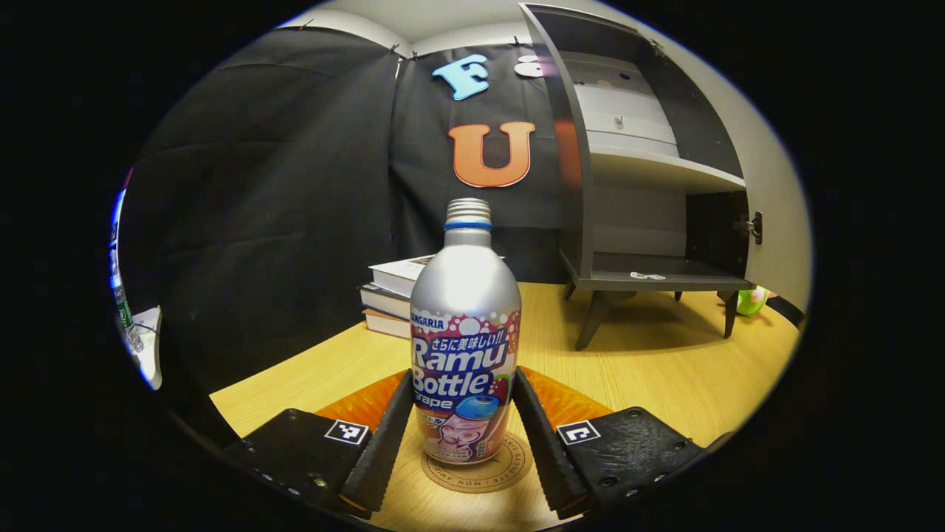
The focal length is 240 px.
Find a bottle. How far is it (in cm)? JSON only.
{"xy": [464, 296], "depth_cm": 10.2}
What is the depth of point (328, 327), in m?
0.664
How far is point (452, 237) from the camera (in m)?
0.119
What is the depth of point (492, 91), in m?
0.691
